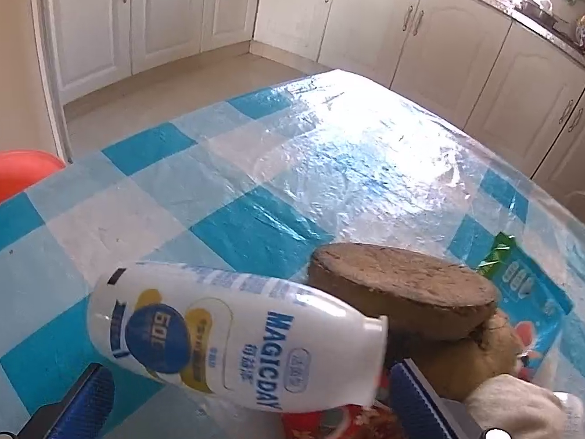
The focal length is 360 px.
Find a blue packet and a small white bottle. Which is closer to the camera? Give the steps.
Blue packet: at (534, 303), depth ≈ 16.9 cm
Small white bottle: at (276, 345), depth ≈ 9.3 cm
Comparison: 9.3 < 16.9
Closer to the camera: small white bottle
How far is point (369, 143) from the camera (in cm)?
27.0
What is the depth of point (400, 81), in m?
1.436
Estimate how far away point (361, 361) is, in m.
0.092
